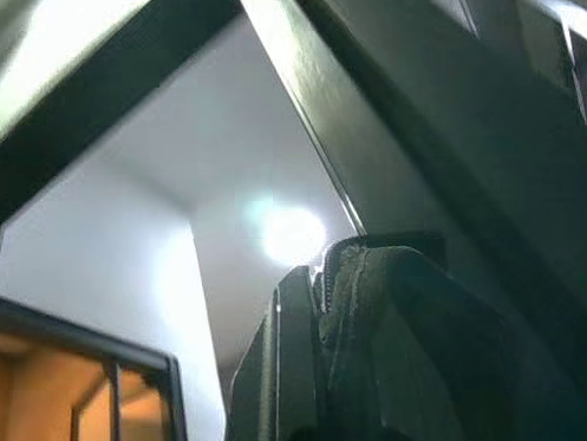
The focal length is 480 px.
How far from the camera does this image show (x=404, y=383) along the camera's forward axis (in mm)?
65

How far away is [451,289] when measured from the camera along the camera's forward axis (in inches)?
3.20

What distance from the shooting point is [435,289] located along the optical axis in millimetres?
78

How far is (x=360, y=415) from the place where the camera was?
65mm

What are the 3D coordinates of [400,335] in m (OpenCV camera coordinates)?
(0.015, 0.016, 0.069)

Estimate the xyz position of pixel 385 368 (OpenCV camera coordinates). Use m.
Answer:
(0.013, 0.020, 0.067)

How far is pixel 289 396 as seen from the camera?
6.7 cm

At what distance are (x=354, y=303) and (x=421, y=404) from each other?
0.018 m

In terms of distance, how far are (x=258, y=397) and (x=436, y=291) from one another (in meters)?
0.033

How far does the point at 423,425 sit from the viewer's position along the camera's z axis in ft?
0.202

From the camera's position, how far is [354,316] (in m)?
0.074

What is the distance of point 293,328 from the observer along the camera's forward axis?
0.076 meters

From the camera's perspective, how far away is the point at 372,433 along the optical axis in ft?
0.208

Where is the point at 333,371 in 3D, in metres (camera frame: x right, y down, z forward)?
(0.006, 0.022, 0.070)
